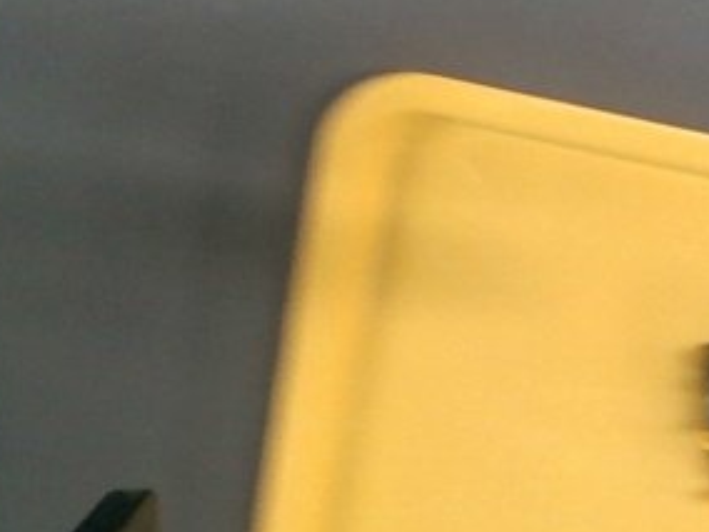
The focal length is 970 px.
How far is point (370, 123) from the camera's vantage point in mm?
362

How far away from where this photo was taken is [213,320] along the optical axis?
1.443 feet

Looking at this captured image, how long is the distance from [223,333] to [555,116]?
0.590 ft

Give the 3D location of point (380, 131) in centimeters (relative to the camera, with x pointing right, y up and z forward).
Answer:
(1.1, 5.2, 37.1)

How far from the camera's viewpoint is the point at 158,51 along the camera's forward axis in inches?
15.66

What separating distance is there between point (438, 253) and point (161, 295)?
0.408ft

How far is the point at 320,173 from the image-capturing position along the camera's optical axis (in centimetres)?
37.2

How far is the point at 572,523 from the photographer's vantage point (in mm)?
447

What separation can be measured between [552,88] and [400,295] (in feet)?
0.359

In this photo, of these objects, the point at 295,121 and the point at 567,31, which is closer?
the point at 567,31

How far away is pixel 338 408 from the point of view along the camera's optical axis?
436 mm

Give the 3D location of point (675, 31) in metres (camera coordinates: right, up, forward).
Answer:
(0.124, 0.091, 0.357)

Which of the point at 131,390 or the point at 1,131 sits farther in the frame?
the point at 131,390

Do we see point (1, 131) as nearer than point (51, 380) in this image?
Yes

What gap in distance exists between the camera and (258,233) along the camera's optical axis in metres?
0.420

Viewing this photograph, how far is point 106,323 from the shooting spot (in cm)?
45.0

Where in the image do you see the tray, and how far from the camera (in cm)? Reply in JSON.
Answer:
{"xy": [532, 405], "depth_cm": 42.6}

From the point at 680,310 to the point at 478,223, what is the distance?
0.094m
